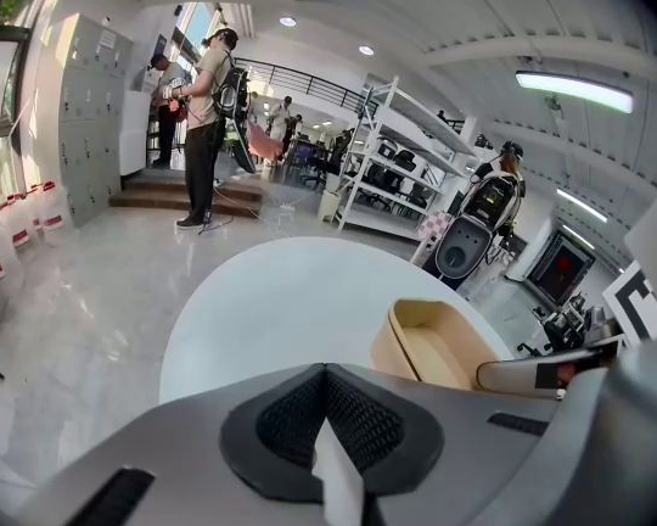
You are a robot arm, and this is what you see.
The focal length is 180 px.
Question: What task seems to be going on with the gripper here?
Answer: The gripper is being held over a round table near an open container, perhaps to pick something up or put something down, though the exact task isn't clear.

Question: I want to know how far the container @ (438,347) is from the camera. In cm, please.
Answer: 18.8

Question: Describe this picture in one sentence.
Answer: A wide-angle view over a gripper shows a round white table with a tan container on it, in a bright room with people wearing backpacks, a white shelf and grey lockers.

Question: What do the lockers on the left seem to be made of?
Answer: Painted metal

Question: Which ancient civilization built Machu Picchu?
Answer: The Inca

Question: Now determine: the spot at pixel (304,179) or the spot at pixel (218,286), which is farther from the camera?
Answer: spot at pixel (304,179)

